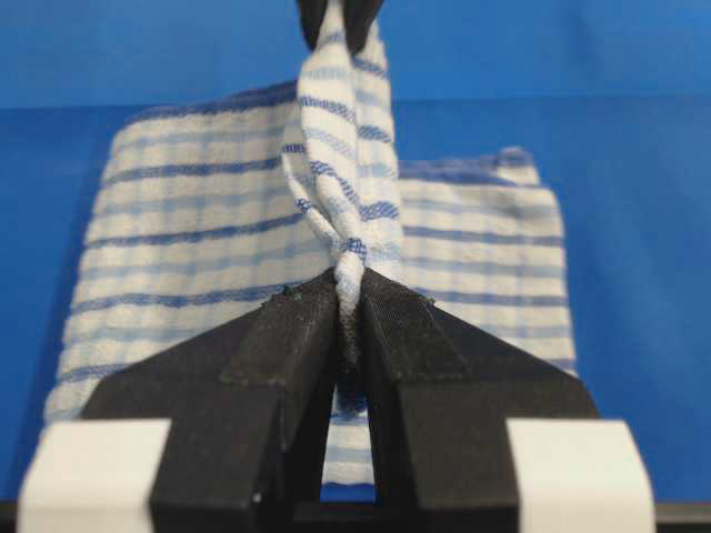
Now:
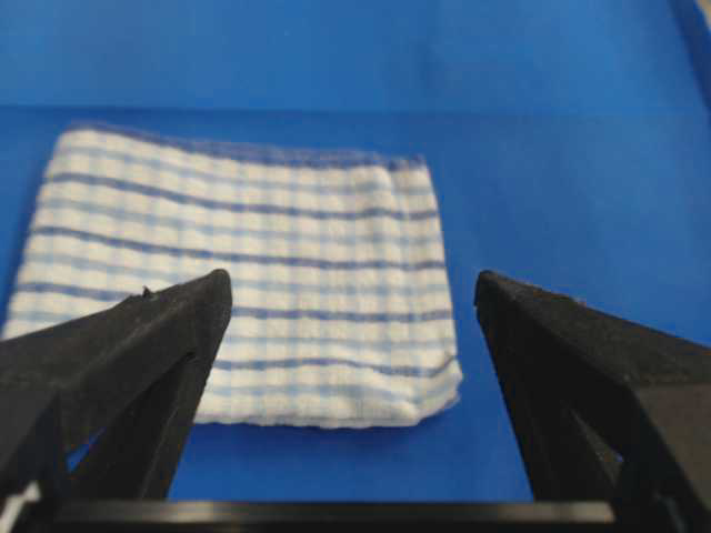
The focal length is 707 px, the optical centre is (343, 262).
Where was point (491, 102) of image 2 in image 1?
[653, 77]
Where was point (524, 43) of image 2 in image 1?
[691, 2]
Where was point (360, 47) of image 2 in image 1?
[489, 15]
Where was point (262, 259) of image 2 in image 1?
hidden
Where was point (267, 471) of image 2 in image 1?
out of view
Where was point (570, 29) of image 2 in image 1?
out of view
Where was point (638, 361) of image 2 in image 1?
on the gripper
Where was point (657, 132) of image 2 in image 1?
out of view
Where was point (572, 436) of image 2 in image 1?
on the gripper
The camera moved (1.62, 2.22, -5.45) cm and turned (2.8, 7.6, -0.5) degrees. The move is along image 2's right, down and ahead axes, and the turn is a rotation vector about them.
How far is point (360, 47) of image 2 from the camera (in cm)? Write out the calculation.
Match in image 1: (489, 15)
Lens distortion: small
With the camera's turn undone = (489, 15) rotated by (-2.8, -7.6, 0.5) degrees = (394, 58)
Parallax in x = 394 - 360 = 34 px
Pixels from centre = 394 - 343 = 51 px
Depth = (focal length · move right - pixels from centre · move ahead) / parallax = (707 · 1.62 - 51 · (-5.45)) / 34 = (1145.34 - (-277.95)) / 34 = 1423.29 / 34 = 41.9 cm
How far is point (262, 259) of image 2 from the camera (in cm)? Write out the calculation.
Match in image 1: hidden, so can't triangulate
Depth ≈ 33.2 cm
